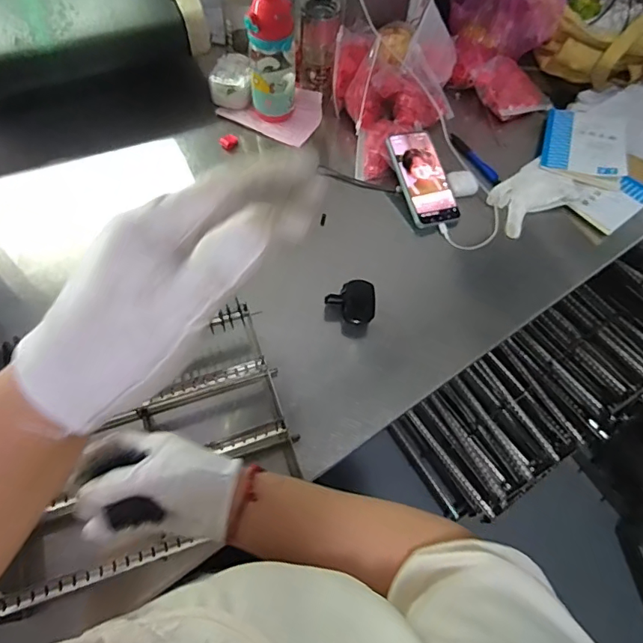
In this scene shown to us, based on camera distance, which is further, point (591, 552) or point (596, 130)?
point (591, 552)

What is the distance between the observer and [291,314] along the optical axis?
116.4 centimetres

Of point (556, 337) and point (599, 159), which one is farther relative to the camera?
point (556, 337)

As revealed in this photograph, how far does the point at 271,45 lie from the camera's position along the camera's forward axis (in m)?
0.715

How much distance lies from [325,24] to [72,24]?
405 millimetres

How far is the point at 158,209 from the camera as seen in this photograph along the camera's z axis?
0.619 feet

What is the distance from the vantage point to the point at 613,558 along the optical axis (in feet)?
4.425

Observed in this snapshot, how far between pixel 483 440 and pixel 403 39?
0.876 m

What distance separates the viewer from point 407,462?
4.475 feet

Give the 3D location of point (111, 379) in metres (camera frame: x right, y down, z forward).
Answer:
(-0.081, 0.022, 0.184)

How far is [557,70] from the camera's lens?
89.4 cm

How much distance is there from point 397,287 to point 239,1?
2.338 ft

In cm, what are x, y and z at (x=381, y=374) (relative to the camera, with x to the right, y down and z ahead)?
(15.1, 13.3, 125.6)

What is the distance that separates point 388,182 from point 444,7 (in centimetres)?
38.4

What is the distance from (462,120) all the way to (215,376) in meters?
0.662

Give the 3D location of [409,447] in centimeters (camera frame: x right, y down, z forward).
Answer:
(24.0, 34.2, 136.2)

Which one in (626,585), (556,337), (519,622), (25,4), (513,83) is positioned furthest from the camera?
(626,585)

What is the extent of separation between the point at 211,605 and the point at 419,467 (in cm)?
112.2

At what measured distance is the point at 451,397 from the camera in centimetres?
123.1

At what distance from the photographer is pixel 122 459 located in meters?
0.383

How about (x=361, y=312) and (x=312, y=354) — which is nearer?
(x=361, y=312)

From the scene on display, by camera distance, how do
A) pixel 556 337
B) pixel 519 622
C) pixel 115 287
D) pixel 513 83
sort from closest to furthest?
pixel 115 287
pixel 519 622
pixel 513 83
pixel 556 337

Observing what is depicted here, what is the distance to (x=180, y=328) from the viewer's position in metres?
0.178
